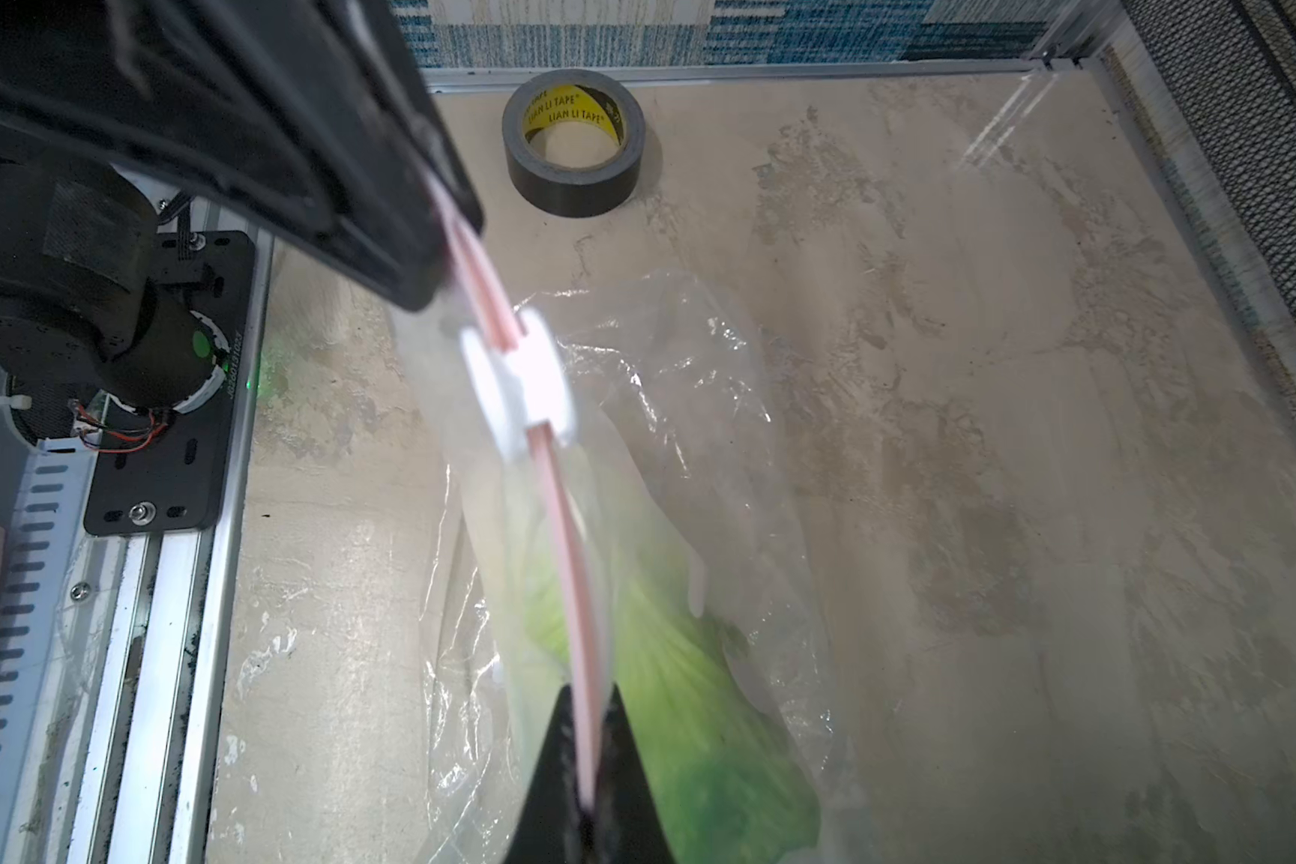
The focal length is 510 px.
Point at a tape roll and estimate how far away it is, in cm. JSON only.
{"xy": [561, 96], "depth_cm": 39.8}
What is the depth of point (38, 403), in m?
0.326
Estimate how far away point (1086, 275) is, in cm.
39.2
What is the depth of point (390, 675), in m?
0.285
